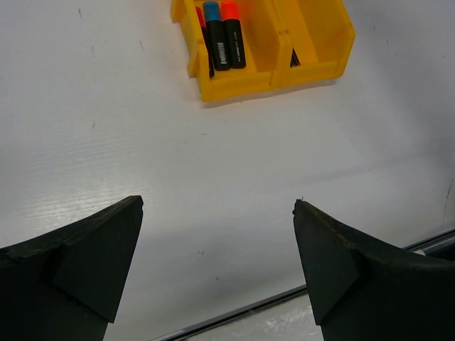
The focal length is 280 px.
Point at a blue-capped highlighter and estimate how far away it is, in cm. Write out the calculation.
Position in the image: (215, 28)
Endpoints: (208, 37), (225, 34)
Span in pixels = sqrt((225 - 208)**2 + (37 - 34)**2) = 17 px
Actual span ~ 2.6 cm
Distance = focal length * actual span / span in pixels = 280 * 2.6 / 17 = 42.8 cm
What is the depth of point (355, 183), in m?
0.456
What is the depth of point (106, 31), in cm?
37.8
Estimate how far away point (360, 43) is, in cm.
51.4
